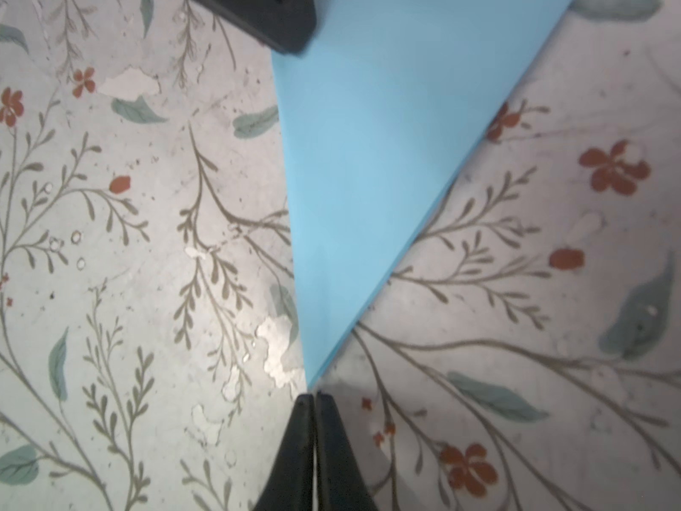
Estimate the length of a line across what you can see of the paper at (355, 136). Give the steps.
True size ≈ 7.4 cm
Edge pixels: (275, 83), (442, 195)
Size in pixels = √((442 − 275)² + (195 − 83)²) = 201 px
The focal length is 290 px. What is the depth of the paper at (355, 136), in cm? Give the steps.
Distance = focal length × true size / size in pixels = 290 × 7.4 / 201 = 10.7 cm
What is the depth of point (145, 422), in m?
0.112
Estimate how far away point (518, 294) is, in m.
0.089
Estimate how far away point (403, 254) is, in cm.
9.6
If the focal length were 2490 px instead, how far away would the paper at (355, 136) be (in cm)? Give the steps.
Distance = focal length × true size / size in pixels = 2490 × 7.4 / 201 = 91.7 cm
